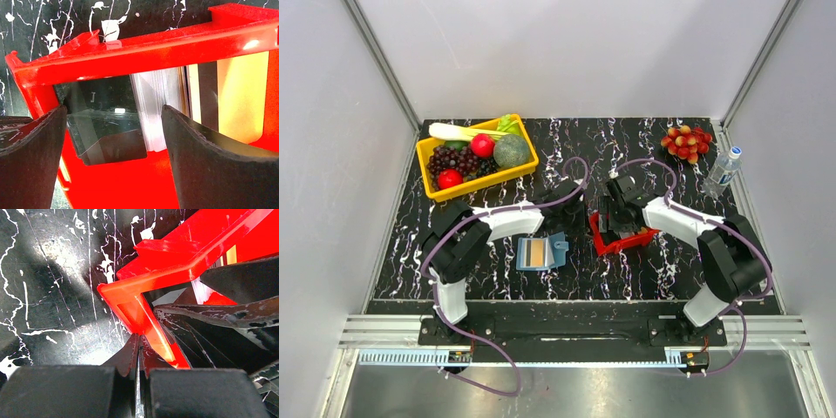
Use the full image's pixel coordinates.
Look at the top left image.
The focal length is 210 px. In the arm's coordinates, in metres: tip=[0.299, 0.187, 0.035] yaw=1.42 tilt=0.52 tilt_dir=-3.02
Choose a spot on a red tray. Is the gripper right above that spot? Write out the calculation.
Red tray: pixel (157, 50)
Going straight down, the gripper lands at: (116, 107)
Offset right in the picture ~ 0.025 m
Offset up in the picture ~ 0.055 m
Picture right, in the arm's axes = (cos(yaw), sin(yaw)) = (cos(1.42), sin(1.42)) = (0.150, 0.989)
Picture up, in the arm's axes = (-sin(yaw), cos(yaw)) = (-0.989, 0.150)
Move = offset right * picture right + offset up * picture up = 0.025 * (0.150, 0.989) + 0.055 * (-0.989, 0.150) = (-0.051, 0.033) m
Goal = tip + move = (0.299, 0.187) + (-0.051, 0.033) = (0.248, 0.220) m
Length of the move = sqrt((-0.051)**2 + 0.033**2) = 0.061 m
Lined up (within 0.02 m)? 0.061 >= 0.02, so no
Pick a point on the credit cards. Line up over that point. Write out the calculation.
Credit cards: pixel (157, 98)
Going straight down, the gripper lands at: (116, 107)
Offset right in the picture ~ 0.029 m
Offset up in the picture ~ 0.006 m
Picture right, in the arm's axes = (cos(yaw), sin(yaw)) = (cos(1.42), sin(1.42)) = (0.150, 0.989)
Picture up, in the arm's axes = (-sin(yaw), cos(yaw)) = (-0.989, 0.150)
Move = offset right * picture right + offset up * picture up = 0.029 * (0.150, 0.989) + 0.006 * (-0.989, 0.150) = (-0.002, 0.030) m
Goal = tip + move = (0.299, 0.187) + (-0.002, 0.030) = (0.297, 0.217) m
Length of the move = sqrt((-0.002)**2 + 0.030**2) = 0.030 m
Lined up to begin with (within 0.02 m)? 0.030 >= 0.02, so no
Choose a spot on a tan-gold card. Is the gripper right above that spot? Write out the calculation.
Tan-gold card: pixel (239, 93)
Going straight down, the gripper lands at: (116, 107)
Offset right in the picture ~ 0.085 m
Offset up in the picture ~ 0.015 m
Picture right, in the arm's axes = (cos(yaw), sin(yaw)) = (cos(1.42), sin(1.42)) = (0.150, 0.989)
Picture up, in the arm's axes = (-sin(yaw), cos(yaw)) = (-0.989, 0.150)
Move = offset right * picture right + offset up * picture up = 0.085 * (0.150, 0.989) + 0.015 * (-0.989, 0.150) = (-0.002, 0.086) m
Goal = tip + move = (0.299, 0.187) + (-0.002, 0.086) = (0.297, 0.273) m
Length of the move = sqrt((-0.002)**2 + 0.086**2) = 0.086 m
Lined up (within 0.02 m)? 0.086 >= 0.02, so no
